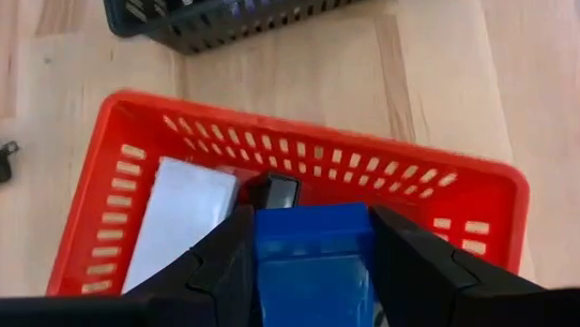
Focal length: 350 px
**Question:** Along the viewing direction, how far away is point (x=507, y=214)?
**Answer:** 11.7 cm

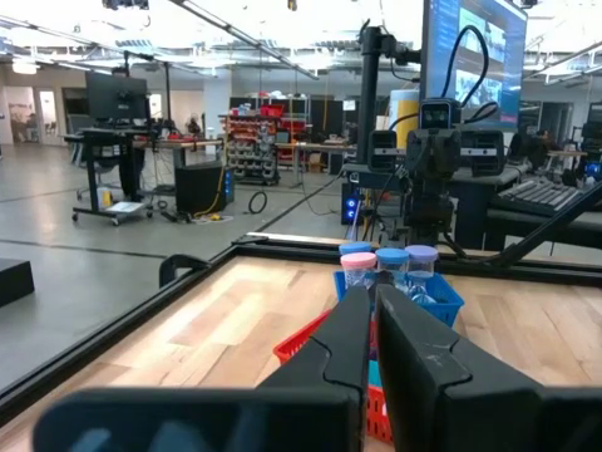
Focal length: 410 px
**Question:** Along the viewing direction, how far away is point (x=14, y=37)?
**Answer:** 528.7 cm

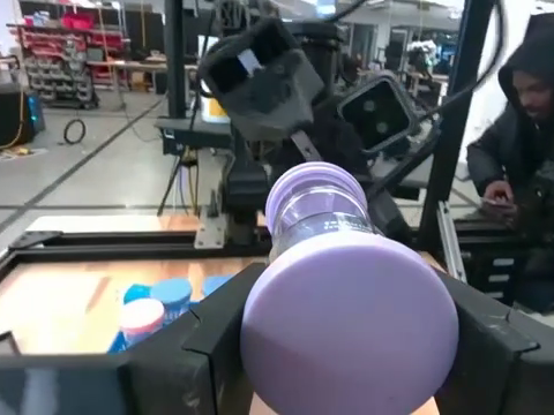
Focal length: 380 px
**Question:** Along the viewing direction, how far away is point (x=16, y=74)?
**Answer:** 460.1 cm

